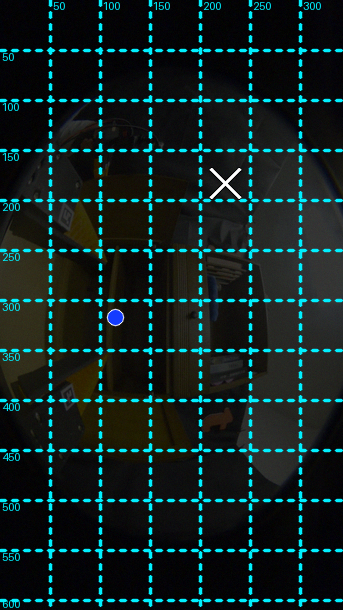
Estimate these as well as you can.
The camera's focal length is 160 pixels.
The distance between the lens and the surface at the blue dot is 58.0 cm.
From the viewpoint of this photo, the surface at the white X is 60.0 cm away.
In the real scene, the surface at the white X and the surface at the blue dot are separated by 94.3 cm, point to point.
